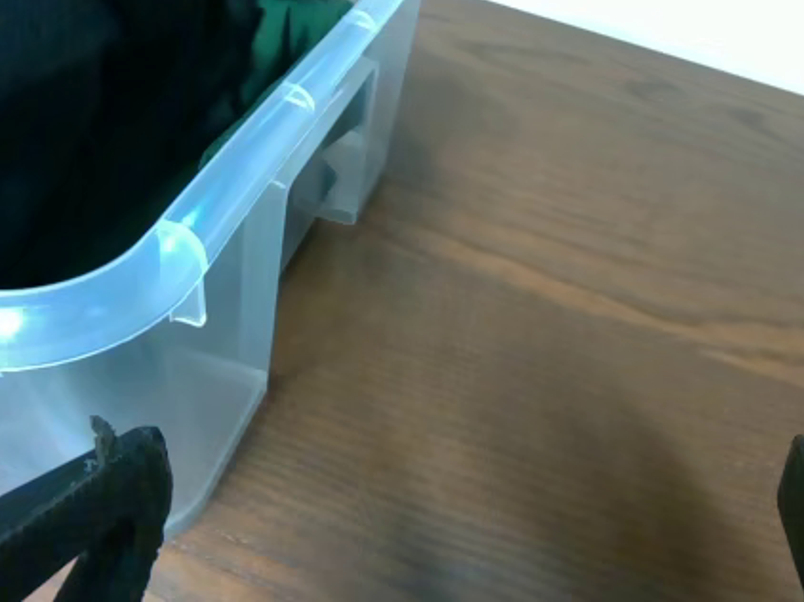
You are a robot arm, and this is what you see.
Determine how far the end effector tips are from the dark garment at (63, 29).
[a] 137 millimetres
[b] 241 millimetres
[c] 79 millimetres
a
